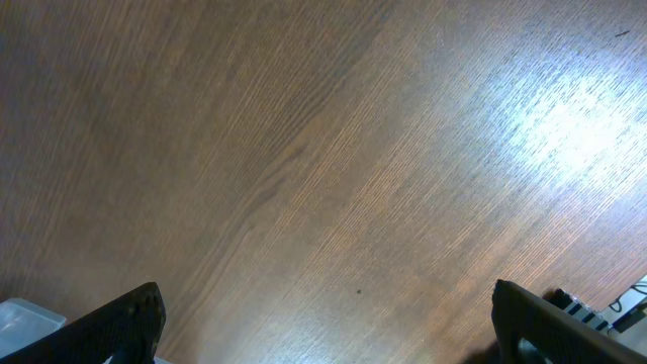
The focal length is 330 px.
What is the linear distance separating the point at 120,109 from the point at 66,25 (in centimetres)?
7.8

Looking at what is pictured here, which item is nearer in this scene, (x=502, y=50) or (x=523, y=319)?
(x=523, y=319)

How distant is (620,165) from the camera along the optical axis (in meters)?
0.31

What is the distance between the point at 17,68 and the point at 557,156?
0.50 m

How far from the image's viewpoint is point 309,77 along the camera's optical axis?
28.7cm

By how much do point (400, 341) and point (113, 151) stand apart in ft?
1.22

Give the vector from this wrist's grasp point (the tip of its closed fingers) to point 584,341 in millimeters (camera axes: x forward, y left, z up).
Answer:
(-32, -51, 4)

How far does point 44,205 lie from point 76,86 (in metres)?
0.13

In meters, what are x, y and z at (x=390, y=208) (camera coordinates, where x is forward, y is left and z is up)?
(0.327, -0.070, -0.028)

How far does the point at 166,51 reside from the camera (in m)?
0.28

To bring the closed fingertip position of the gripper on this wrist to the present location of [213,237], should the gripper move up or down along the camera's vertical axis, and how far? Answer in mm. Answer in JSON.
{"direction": "down", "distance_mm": 24}

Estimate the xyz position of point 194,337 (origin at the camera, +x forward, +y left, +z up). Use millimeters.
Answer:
(388, 150, -186)

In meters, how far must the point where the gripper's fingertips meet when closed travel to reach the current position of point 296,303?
0.29

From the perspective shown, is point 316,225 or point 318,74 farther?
point 316,225

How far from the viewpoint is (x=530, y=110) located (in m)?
0.29

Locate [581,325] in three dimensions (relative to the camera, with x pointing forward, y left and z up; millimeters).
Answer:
(69, -55, -30)

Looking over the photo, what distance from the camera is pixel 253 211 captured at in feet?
1.09

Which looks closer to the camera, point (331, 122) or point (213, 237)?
point (331, 122)

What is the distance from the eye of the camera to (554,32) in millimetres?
271

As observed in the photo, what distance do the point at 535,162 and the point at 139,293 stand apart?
338mm

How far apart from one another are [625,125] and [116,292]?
0.54 metres

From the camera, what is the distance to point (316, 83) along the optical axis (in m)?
0.29

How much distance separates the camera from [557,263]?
13.56 inches

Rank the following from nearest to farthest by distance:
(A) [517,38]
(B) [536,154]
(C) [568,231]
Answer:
1. (A) [517,38]
2. (B) [536,154]
3. (C) [568,231]

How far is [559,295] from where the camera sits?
0.35 meters

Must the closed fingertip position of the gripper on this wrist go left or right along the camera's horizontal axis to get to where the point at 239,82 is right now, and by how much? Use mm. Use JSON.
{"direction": "left", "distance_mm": 72}

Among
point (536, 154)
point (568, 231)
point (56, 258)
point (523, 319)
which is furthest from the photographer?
point (56, 258)
